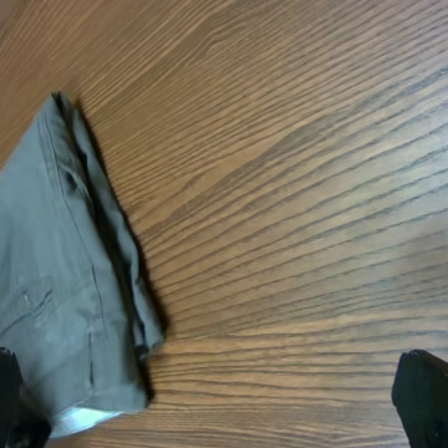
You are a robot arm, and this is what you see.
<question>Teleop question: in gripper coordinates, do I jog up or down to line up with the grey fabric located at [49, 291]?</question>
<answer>You'd move down.</answer>
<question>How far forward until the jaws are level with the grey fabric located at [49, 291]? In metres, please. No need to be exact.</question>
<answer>Close to 0.26 meters.</answer>
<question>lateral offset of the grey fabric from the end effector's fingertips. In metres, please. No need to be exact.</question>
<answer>Approximately 0.16 meters left.</answer>
